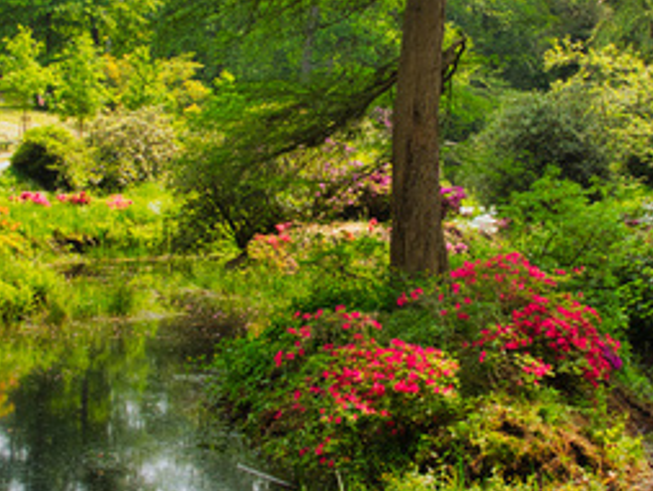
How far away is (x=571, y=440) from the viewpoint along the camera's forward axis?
5990mm

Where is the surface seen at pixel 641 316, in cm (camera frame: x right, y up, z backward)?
(293, -65, -951)

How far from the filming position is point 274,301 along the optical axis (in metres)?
11.6

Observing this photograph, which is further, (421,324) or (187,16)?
(187,16)

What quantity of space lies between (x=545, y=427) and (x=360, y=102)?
3958 mm

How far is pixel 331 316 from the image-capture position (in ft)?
23.9

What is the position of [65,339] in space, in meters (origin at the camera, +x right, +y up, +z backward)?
(-2.60, -0.93, -10.28)

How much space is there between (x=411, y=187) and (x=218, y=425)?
2.47m

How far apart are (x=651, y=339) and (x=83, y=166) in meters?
12.8

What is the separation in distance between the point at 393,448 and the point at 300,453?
584 mm

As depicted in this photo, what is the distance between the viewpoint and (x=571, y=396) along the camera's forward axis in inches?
273

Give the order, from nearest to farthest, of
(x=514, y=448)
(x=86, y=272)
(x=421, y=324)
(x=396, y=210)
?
(x=514, y=448) < (x=421, y=324) < (x=396, y=210) < (x=86, y=272)

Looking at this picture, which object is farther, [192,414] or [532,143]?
[532,143]

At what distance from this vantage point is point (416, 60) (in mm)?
8162

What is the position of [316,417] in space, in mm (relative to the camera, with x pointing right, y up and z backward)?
(-61, -1034, -6275)

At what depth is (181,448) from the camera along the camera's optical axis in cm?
683

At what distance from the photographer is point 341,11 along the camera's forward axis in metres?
9.37

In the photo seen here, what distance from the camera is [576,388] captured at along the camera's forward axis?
696cm

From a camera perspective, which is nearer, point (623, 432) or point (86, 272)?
point (623, 432)

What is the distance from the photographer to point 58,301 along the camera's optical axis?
1137 centimetres

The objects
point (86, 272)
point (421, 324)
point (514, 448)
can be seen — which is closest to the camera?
point (514, 448)

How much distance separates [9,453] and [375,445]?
2425mm

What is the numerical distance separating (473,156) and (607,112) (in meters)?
6.68
